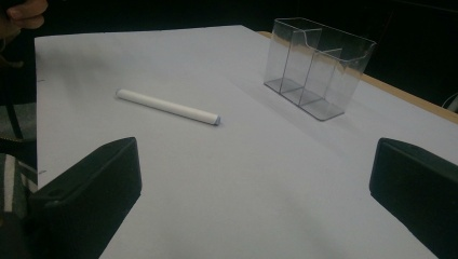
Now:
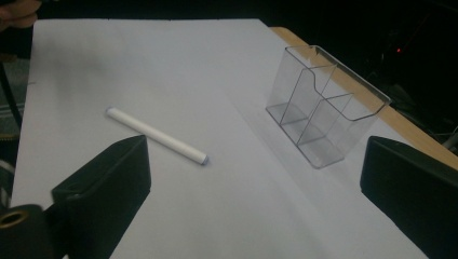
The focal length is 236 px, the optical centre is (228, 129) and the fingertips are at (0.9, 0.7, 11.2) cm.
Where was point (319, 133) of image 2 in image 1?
[316, 96]
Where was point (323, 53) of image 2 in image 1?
[307, 21]
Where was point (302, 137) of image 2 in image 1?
[302, 100]
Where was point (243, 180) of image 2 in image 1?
[256, 134]
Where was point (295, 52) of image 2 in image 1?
[282, 22]
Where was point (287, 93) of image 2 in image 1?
[280, 70]
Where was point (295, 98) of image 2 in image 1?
[288, 73]
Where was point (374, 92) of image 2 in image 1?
[360, 40]
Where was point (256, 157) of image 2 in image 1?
[263, 117]
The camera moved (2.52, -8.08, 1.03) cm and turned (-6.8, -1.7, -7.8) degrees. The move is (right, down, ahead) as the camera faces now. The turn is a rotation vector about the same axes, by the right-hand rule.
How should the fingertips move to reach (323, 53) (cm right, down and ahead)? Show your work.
Same point in image 1: (307, 21)
Lens distortion: small
With the camera's turn undone = (307, 21) rotated by (6.8, 1.7, 7.8) degrees = (337, -3)
Shift in y = -3 − 53 = -56 px
Pixels from centre = -3 − 129 = -132 px
Depth = (focal length × move down − pixels from centre × move ahead) / shift = (236 × (-8.08) − (-132) × 1.03) / (-56) = (-1906.88 − (-135.96)) / (-56) = -1770.92 / (-56) = 31.6 cm
Right of the camera = (x − centre x) × depth / focal length = (323 − 228) × 31.6 / 236 = 12.7 cm
Down from the camera = (y − centre y) × depth / focal length = (53 − 129) × 31.6 / 236 = -10.2 cm
Offset = (right, down, depth) − fingertips = (12.7, -10.2, 31.6) − (0.9, 0.7, 11.2) = (11.8, -10.9, 20.4) cm
Is that point where the fingertips would close? no
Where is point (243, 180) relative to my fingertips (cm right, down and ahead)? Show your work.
Same point in image 1: (256, 134)
Lens distortion: small
With the camera's turn undone = (256, 134) rotated by (6.8, 1.7, 7.8) degrees = (264, 110)
Shift in y = 110 − 180 = -70 px
Pixels from centre = 110 − 129 = -19 px
Depth = (focal length × move down − pixels from centre × move ahead) / shift = (236 × (-8.08) − (-19) × 1.03) / (-70) = (-1906.88 − (-19.57)) / (-70) = -1887.31 / (-70) = 27.0 cm
Right of the camera = (x − centre x) × depth / focal length = (243 − 228) × 27.0 / 236 = 1.7 cm
Down from the camera = (y − centre y) × depth / focal length = (180 − 129) × 27.0 / 236 = 5.8 cm
Offset = (right, down, depth) − fingertips = (1.7, 5.8, 27.0) − (0.9, 0.7, 11.2) = (0.8, 5.1, 15.8) cm
Is that point where the fingertips would close? no
